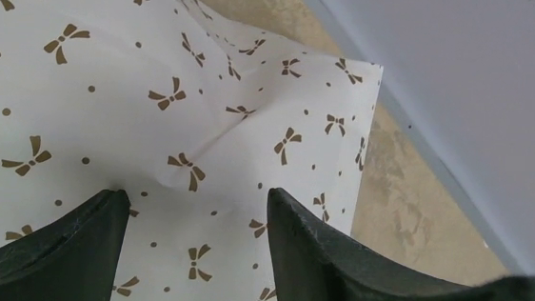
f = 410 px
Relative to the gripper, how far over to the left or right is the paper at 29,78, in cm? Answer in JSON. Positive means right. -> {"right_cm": -6.2}
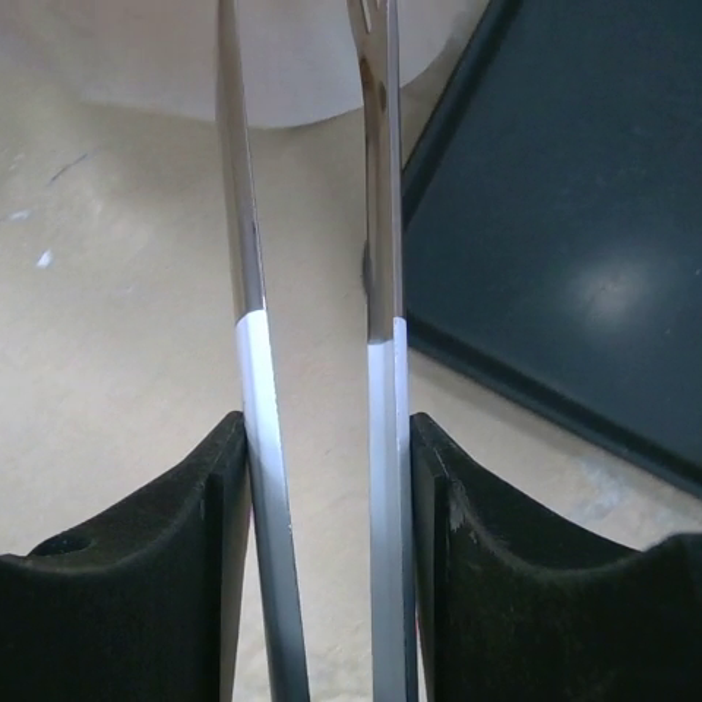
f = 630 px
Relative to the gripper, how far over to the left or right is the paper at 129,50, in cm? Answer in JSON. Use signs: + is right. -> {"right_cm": -8.6}
